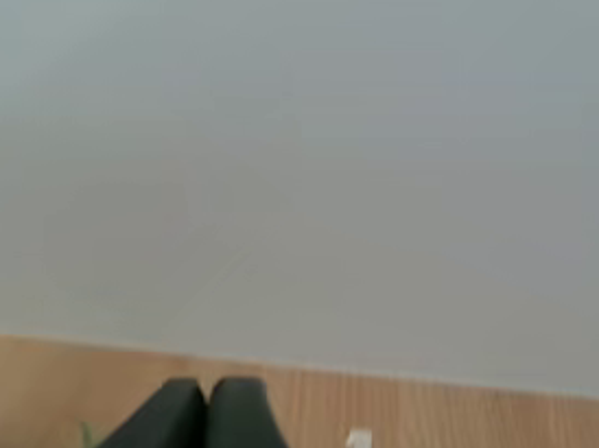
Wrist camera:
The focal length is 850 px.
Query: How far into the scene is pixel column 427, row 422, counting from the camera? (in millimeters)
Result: About 471 millimeters
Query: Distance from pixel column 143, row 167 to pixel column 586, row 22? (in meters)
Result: About 0.252 meters
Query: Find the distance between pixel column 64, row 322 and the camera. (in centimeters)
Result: About 52.7 centimeters
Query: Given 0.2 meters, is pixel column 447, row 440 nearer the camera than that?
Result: No
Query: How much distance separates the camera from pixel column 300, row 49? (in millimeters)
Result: About 445 millimeters
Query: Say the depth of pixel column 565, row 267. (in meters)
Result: About 0.475 meters
